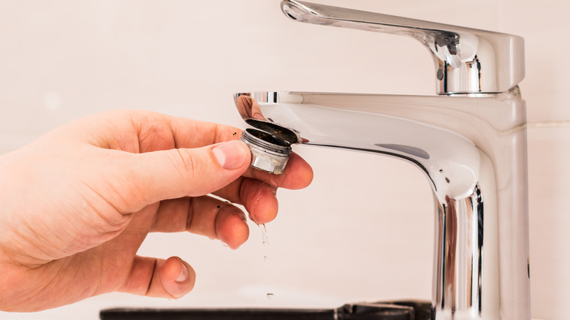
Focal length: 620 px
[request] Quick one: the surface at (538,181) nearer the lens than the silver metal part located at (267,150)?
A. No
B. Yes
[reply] A. No
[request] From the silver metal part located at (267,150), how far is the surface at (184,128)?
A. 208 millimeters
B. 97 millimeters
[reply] B. 97 millimeters
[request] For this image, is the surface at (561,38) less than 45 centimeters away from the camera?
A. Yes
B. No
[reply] A. Yes
